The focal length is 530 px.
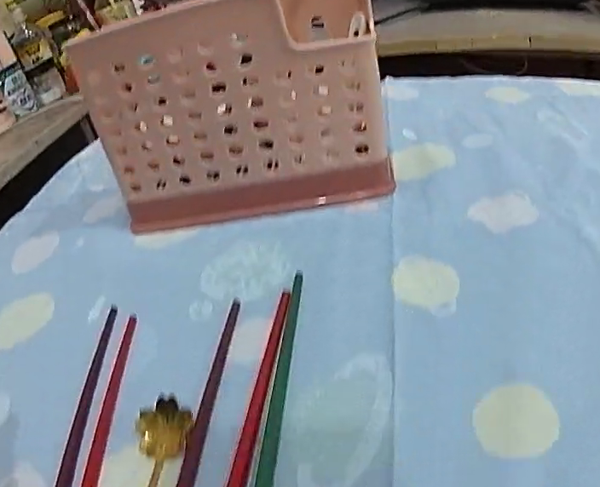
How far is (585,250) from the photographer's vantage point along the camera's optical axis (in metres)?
0.25

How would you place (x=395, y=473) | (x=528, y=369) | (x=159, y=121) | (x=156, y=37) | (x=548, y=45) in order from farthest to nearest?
(x=548, y=45) → (x=159, y=121) → (x=156, y=37) → (x=528, y=369) → (x=395, y=473)

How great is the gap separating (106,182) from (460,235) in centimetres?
31.9

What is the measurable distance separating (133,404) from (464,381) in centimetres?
14.7

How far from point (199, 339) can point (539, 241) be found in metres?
0.18

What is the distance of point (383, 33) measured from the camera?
667mm

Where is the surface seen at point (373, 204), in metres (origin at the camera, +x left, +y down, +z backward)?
(-0.045, -0.025, -0.323)

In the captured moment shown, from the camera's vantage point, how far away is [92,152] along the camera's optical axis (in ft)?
1.79

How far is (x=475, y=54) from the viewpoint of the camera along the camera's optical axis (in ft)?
1.99

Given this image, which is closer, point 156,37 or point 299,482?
point 299,482

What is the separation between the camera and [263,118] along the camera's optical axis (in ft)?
1.02

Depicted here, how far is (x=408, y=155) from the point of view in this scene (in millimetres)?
376

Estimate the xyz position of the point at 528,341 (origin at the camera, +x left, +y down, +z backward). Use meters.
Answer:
(-0.097, 0.038, -0.207)

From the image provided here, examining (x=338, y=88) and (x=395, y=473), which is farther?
(x=338, y=88)

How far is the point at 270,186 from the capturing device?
33.4 centimetres

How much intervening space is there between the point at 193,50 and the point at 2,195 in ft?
1.15

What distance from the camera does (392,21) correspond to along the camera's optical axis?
0.73 m

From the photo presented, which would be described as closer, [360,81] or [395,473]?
[395,473]

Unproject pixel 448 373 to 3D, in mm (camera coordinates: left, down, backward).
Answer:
(-60, 51, -202)

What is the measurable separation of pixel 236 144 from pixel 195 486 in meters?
0.21

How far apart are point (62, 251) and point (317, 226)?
193mm

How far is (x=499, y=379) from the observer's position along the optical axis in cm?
19.4

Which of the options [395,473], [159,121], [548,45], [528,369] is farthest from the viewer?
[548,45]
